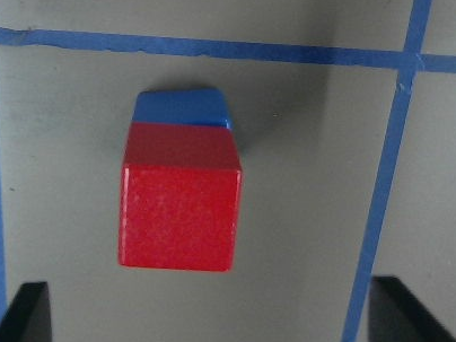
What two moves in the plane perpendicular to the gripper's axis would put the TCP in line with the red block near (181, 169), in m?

Aligning the claw with the red block near (181, 169) in the gripper's own frame takes 0.006m left and 0.021m up.

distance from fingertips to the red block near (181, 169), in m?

approx 0.071m

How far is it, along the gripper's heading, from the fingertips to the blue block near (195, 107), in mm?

143mm ahead.

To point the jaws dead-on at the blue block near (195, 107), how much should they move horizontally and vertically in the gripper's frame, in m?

It's 0.004m right and 0.039m up in the gripper's frame.

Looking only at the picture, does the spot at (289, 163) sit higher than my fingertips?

Yes.

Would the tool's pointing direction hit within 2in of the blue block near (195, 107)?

yes

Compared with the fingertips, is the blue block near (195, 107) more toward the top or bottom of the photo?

The blue block near (195, 107) is nearer the top of the photo than the fingertips.

